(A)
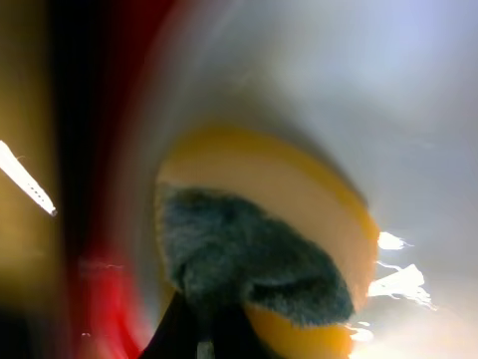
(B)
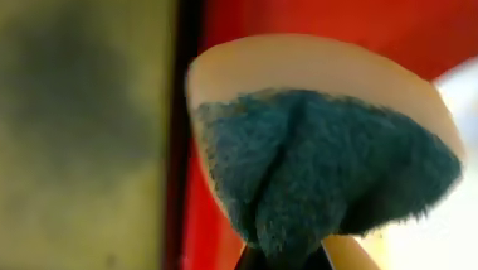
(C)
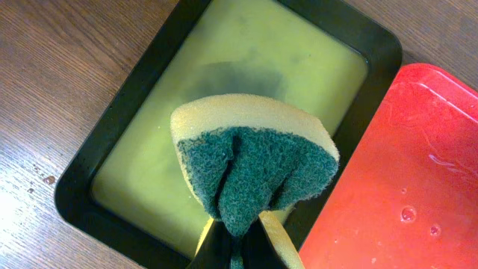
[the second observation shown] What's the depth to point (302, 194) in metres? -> 0.074
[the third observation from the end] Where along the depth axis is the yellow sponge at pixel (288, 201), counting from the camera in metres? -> 0.094
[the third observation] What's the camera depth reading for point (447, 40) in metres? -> 0.261
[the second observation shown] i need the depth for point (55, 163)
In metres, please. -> 0.253
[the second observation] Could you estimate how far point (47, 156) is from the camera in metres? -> 0.255
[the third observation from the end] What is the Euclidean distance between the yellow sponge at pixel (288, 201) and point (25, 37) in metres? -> 0.083
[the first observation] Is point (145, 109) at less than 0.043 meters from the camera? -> no
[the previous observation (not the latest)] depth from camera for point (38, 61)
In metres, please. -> 0.256
